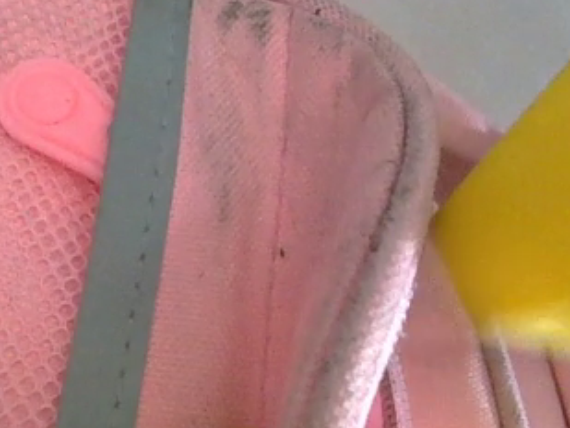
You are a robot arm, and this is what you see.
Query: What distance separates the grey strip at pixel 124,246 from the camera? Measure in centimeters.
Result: That's 9.9 cm.
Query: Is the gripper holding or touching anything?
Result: It isn't clearly gripping anything, but its yellow finger is right up against or next to the edge of the pink fabric.
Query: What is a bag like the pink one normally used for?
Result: It is used for carrying belongings.
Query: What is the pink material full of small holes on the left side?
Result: Mesh fabric
